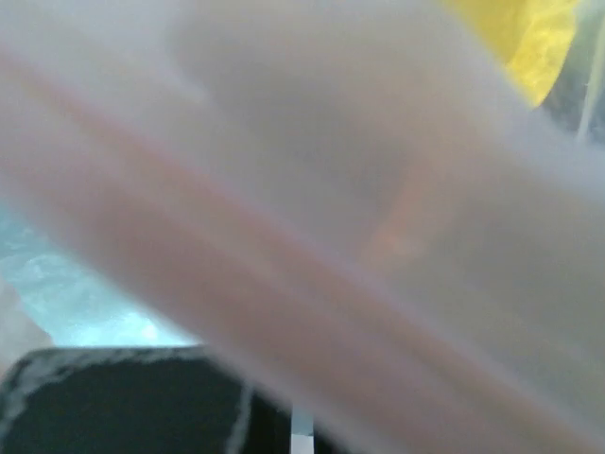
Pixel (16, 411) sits three centimetres from the camera.
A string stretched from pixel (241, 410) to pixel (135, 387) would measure one centimetre.
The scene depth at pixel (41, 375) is three centimetres.
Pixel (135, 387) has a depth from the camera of three centimetres.
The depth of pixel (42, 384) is three centimetres.
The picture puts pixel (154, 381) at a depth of three centimetres.
